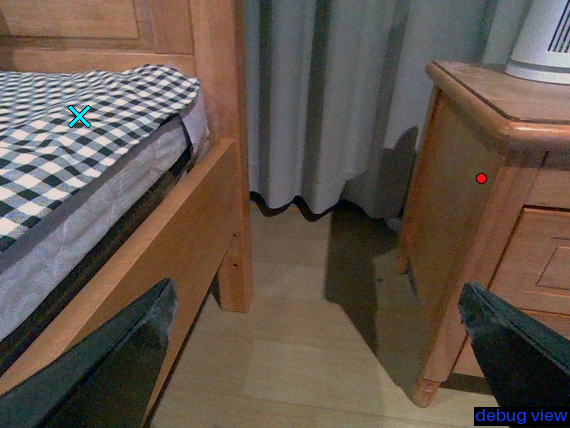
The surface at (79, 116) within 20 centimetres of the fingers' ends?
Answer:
no
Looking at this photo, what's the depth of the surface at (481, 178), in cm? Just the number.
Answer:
41.5
